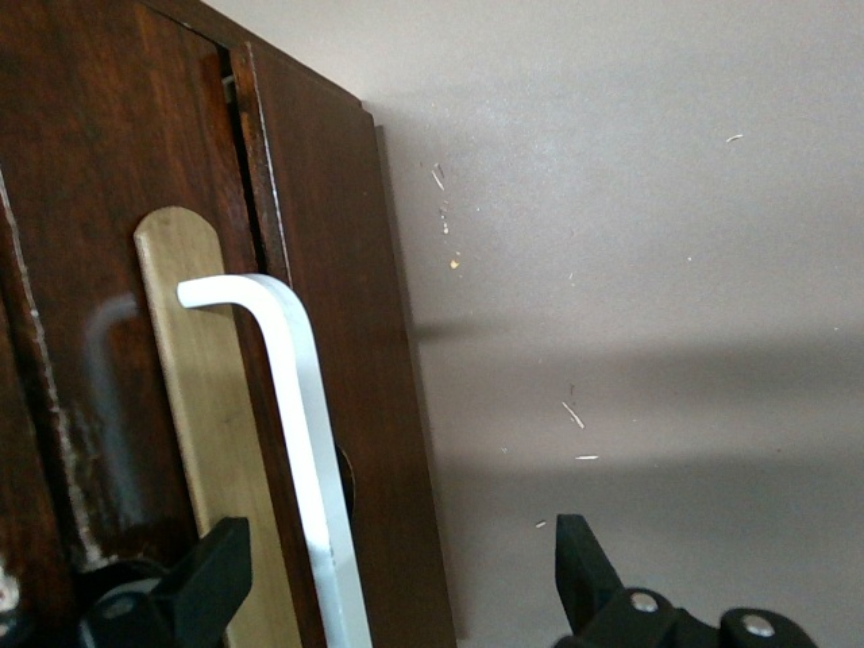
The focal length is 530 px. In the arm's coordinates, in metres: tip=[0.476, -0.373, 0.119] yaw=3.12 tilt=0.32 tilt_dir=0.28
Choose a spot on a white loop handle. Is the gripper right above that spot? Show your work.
White loop handle: pixel (304, 432)
Spot straight below the gripper: (487, 403)
Offset right in the image ≈ -0.017 m
Offset up in the image ≈ 0.040 m, ignoring height (the point only appears below the landing spot because of the viewpoint)
Image right, in the arm's axes = (cos(yaw), sin(yaw)) = (cos(3.12), sin(3.12)) = (-1.000, 0.022)
Image up, in the arm's axes = (-sin(yaw), cos(yaw)) = (-0.022, -1.000)
Move = offset right × image right + offset up × image up = -0.017 × (-1.000, 0.022) + 0.040 × (-0.022, -1.000) = (0.016, -0.040) m
New position = tip + move = (0.476, -0.373) + (0.016, -0.040) = (0.492, -0.413) m
Length of the move = √(0.016² + (-0.040)²) = 0.043 m
Lined up (within 0.02 m)? 0.043 ≥ 0.02, so no
